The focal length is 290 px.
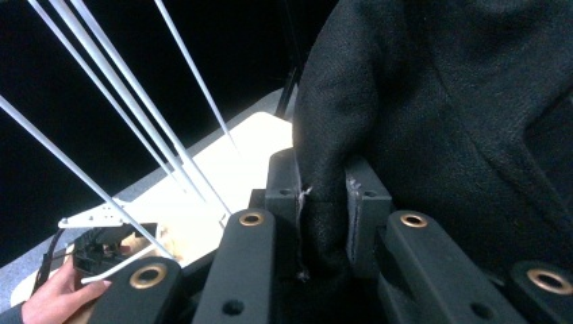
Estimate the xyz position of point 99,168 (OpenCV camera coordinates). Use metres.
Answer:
(-0.774, 0.027, 1.211)

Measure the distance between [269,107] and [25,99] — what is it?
1.054 metres

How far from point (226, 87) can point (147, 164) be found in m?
0.527

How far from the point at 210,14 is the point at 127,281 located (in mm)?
1403

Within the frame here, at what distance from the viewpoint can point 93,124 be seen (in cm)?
112.4

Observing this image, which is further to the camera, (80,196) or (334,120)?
(80,196)

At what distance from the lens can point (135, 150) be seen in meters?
1.287

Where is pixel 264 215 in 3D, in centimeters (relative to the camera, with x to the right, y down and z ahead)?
(-0.5, 1.3, 7.3)

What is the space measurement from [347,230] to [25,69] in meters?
1.236

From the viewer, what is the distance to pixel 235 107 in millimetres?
1569

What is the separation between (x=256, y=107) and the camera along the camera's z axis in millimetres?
1654

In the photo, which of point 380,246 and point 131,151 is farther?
point 131,151

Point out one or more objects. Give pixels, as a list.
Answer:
- dark cloth [433,115]

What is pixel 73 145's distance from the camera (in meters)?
1.107

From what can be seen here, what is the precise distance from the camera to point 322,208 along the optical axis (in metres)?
0.086

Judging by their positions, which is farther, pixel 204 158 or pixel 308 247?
pixel 204 158

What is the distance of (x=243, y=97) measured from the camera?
5.174 feet

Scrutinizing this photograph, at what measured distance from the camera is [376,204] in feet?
0.252
